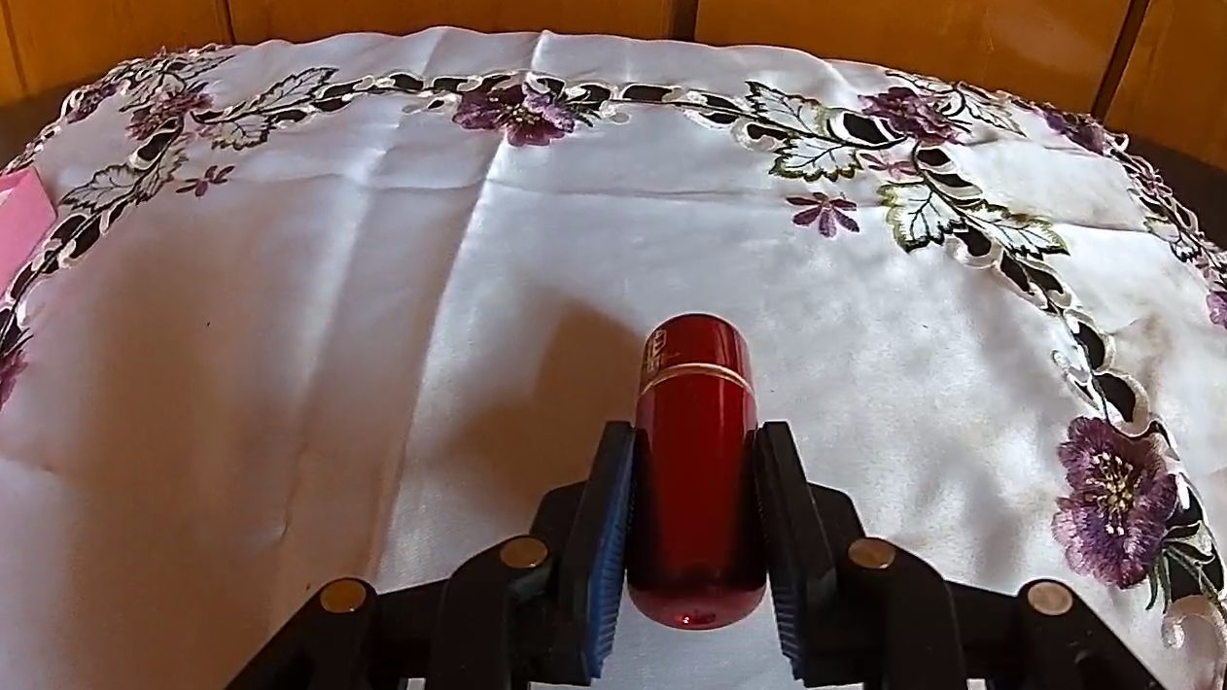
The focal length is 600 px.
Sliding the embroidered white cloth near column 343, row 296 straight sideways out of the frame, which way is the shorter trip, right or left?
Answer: left
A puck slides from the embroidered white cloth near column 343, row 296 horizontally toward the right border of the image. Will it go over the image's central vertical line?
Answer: yes
